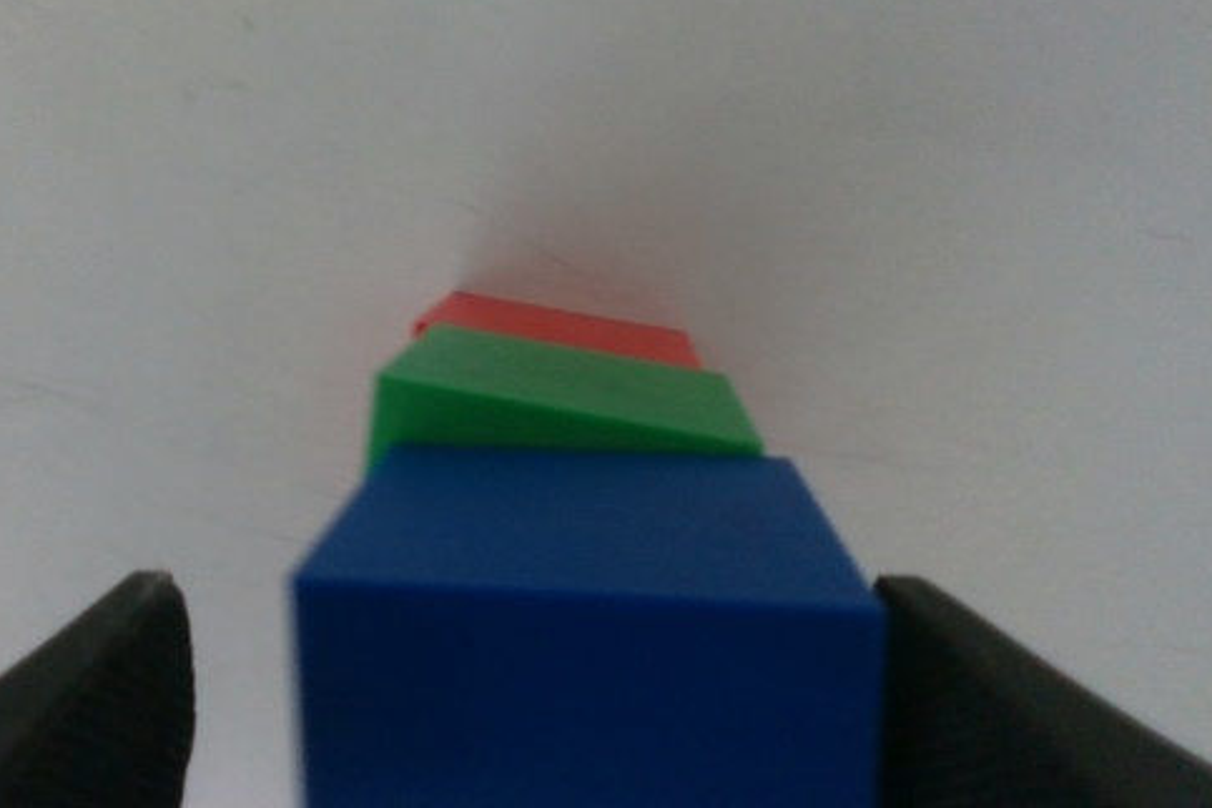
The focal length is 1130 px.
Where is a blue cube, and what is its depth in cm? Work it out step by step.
Location: (590, 618)
Opposite edges: (297, 627), (882, 627)
Size in pixels = 882 − 297 = 585 px
Physical size ≈ 5.7 cm
Distance = focal length × physical size ÷ size in pixels = 1130 × 5.7 ÷ 585 = 11.0 cm
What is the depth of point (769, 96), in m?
0.224
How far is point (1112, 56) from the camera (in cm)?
21.5
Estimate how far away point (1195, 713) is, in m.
0.235
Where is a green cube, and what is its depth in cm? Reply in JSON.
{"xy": [480, 390], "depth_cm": 16.1}
